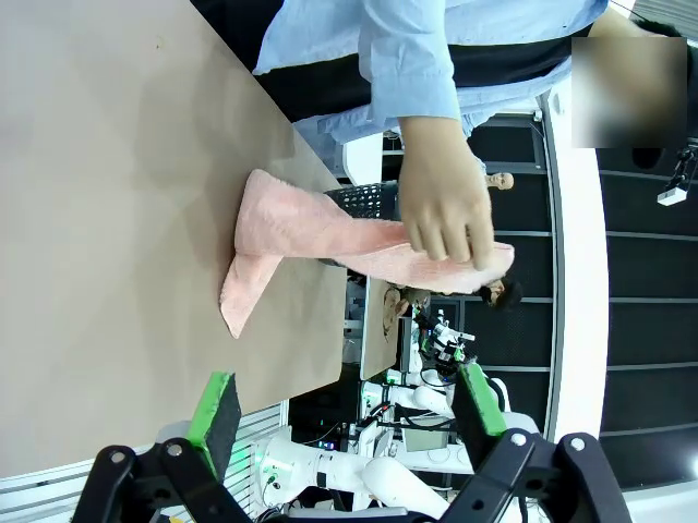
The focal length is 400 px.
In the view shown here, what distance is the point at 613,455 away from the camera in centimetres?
362.8

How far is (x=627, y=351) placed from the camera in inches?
151.18

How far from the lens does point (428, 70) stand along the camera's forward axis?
1.263 feet

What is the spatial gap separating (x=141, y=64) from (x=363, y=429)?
6.676 ft

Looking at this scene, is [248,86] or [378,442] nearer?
[248,86]

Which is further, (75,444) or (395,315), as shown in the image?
(395,315)

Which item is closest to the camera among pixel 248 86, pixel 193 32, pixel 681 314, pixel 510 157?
pixel 193 32

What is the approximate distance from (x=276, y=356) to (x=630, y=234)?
16.281 feet

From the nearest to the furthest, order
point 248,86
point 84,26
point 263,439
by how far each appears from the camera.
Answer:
point 84,26
point 248,86
point 263,439

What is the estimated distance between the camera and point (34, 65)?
0.240 metres

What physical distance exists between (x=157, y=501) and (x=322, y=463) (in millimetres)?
966

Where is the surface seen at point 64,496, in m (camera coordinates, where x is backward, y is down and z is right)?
(-0.394, 0.330, -0.408)

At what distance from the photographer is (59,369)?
0.299 m

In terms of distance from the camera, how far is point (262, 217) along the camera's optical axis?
564 millimetres

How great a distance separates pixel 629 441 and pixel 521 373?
5.703ft

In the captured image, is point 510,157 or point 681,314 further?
point 510,157

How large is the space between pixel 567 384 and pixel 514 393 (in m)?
0.705

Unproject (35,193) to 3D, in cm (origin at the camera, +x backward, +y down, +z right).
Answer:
(-27.0, -6.6, -27.8)

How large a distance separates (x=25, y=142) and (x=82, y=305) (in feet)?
0.556

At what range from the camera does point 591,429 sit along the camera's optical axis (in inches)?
151.41

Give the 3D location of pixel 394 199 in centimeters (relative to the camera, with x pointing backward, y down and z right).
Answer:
(-87.2, -15.2, 10.4)

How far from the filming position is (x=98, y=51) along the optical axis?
0.313 meters

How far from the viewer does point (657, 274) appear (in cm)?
385.6
